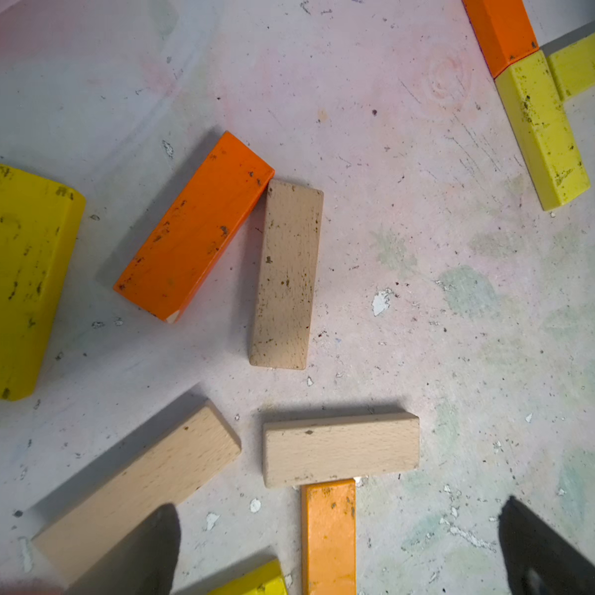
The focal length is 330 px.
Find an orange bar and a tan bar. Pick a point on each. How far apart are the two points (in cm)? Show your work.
Orange bar: pixel (328, 535), depth ~ 18.3 cm
Tan bar: pixel (339, 449), depth ~ 18.2 cm
Gap in the image plane ~ 4.5 cm
Depth gap = 18.3 - 18.2 = 0.1 cm
Distance = sqrt(gap in the image plane**2 + depth gap**2) = sqrt(4.5**2 + 0.1**2) = 4.5 cm
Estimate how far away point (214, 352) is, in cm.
17.5
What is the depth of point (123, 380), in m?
0.163
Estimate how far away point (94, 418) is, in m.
0.160
